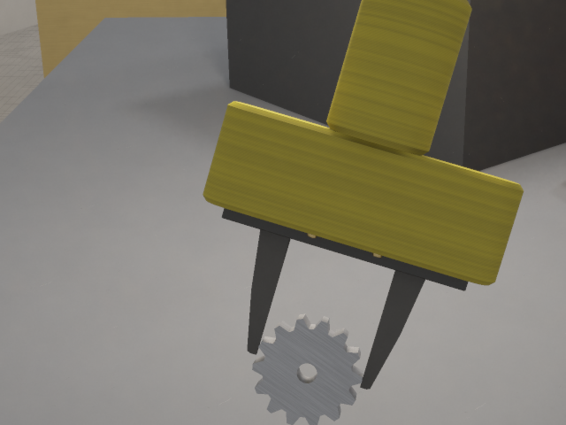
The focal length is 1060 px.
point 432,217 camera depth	0.519 m
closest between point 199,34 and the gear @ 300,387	the gear @ 300,387
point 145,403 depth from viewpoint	0.672 m
